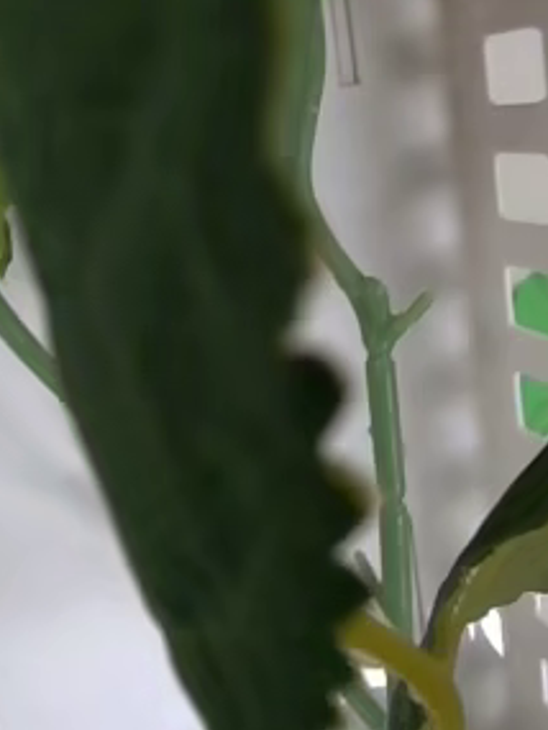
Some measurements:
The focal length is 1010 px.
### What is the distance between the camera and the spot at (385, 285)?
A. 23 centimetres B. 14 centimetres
A

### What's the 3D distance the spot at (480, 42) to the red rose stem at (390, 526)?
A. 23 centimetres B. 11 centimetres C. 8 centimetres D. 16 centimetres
B

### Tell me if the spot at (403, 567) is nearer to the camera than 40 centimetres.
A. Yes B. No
A

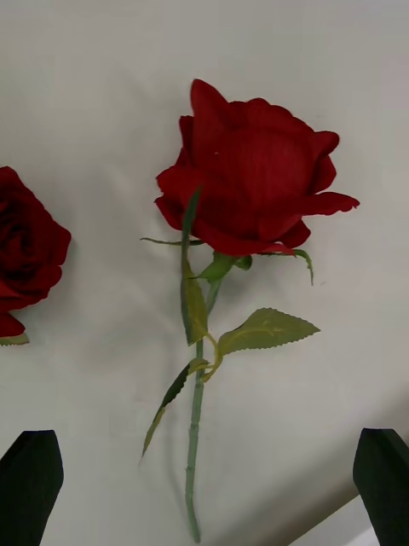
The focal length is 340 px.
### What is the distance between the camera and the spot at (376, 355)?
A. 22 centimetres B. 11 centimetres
A

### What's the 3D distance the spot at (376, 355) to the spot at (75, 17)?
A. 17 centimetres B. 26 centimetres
B

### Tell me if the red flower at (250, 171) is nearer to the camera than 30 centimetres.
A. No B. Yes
B

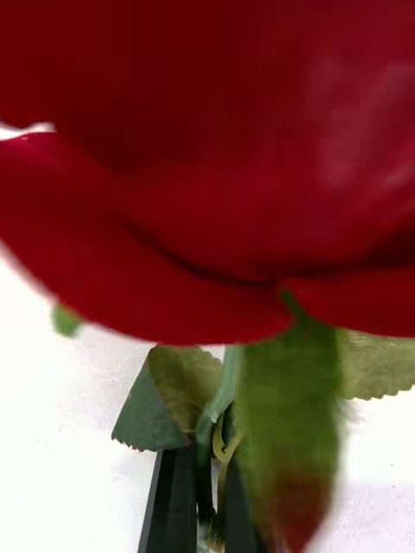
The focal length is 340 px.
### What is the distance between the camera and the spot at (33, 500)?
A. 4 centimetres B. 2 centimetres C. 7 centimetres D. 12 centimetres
D

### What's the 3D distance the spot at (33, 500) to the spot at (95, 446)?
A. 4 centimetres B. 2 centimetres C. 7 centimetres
A

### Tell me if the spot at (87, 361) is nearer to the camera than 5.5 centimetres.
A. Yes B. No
B

